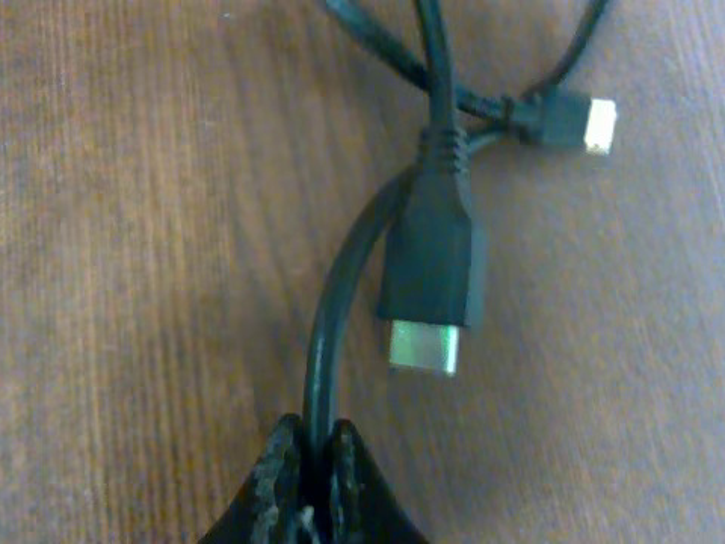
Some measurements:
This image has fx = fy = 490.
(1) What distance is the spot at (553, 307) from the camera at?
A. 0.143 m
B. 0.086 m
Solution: A.
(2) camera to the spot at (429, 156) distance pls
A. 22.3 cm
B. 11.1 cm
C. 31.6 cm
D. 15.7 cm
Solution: B.
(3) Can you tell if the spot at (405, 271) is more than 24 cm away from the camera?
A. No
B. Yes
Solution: A.
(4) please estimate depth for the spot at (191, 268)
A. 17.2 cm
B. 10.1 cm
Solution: B.
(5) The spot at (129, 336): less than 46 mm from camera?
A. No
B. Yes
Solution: A.
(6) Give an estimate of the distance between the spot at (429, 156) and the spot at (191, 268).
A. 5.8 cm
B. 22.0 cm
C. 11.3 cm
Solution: A.
